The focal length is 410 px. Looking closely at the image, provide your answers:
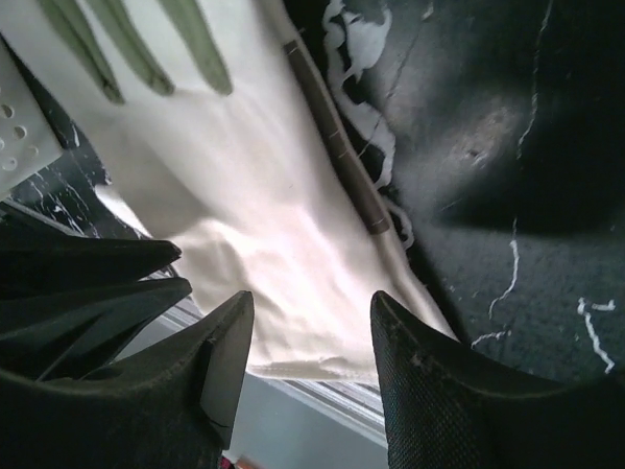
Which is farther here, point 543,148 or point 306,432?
point 306,432

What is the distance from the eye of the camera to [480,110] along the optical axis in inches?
4.75

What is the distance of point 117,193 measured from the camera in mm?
215

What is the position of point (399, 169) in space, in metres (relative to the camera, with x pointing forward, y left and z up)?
(0.150, -0.032, 0.024)

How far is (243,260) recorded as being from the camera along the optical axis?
0.718ft

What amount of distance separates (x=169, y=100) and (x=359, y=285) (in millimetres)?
108

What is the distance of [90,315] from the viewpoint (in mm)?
176

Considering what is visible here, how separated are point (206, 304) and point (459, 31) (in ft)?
0.61

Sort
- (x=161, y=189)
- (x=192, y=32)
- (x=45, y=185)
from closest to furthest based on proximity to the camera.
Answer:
(x=192, y=32), (x=161, y=189), (x=45, y=185)

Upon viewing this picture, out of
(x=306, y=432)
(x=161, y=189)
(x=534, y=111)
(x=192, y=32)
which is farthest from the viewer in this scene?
(x=306, y=432)

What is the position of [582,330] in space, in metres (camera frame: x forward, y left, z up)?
(0.148, -0.101, -0.036)

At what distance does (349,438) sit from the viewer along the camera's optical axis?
350mm

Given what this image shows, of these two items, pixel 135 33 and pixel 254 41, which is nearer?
pixel 254 41

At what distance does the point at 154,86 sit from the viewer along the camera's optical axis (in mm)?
163

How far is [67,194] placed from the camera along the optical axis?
36.0 cm

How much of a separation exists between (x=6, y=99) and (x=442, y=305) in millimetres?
285

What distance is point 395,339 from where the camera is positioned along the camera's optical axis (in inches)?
4.04

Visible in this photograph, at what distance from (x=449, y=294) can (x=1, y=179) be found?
0.28 meters

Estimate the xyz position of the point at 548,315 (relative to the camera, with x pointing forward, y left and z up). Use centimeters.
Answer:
(15.3, -9.0, -3.1)

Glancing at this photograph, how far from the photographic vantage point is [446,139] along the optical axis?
0.435 feet

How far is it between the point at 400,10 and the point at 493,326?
0.13m

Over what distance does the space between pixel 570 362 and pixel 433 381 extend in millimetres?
125

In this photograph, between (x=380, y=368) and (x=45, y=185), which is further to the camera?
(x=45, y=185)
